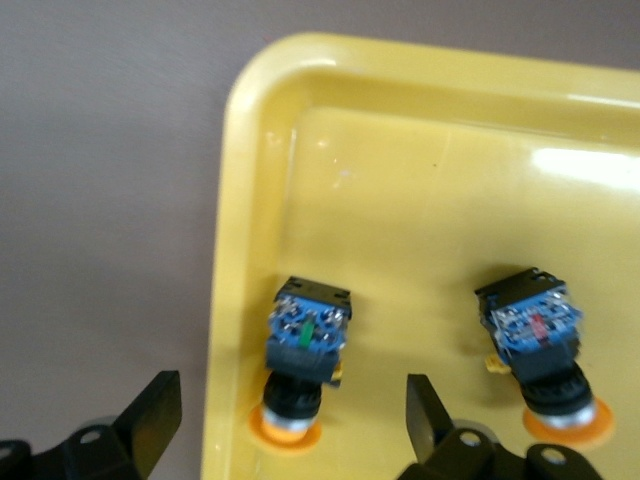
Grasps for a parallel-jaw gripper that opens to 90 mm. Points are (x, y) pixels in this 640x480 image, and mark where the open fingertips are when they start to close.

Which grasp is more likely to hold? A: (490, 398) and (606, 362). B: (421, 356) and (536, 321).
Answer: A

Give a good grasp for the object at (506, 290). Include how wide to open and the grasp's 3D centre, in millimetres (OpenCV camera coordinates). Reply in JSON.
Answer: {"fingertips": [[465, 371], [583, 332]], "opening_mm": 60, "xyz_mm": [101, 56, 193]}

